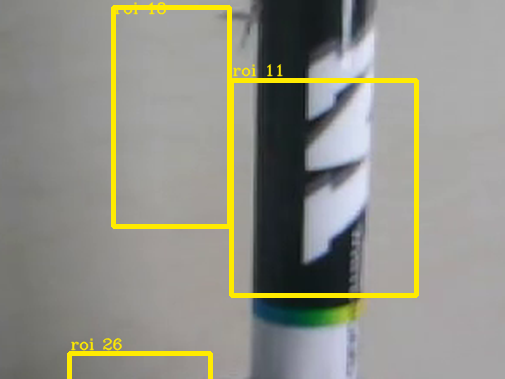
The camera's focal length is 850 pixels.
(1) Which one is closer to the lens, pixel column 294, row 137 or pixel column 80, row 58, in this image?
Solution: Pixel column 294, row 137.
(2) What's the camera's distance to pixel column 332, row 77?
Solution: 0.092 m.
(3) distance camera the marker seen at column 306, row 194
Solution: 0.094 m.
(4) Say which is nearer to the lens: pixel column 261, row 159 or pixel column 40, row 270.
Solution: Pixel column 261, row 159.
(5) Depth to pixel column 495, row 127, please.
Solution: 0.137 m.
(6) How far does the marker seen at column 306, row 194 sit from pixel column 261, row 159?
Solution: 0.007 m.
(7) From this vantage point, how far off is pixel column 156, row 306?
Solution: 0.141 m.
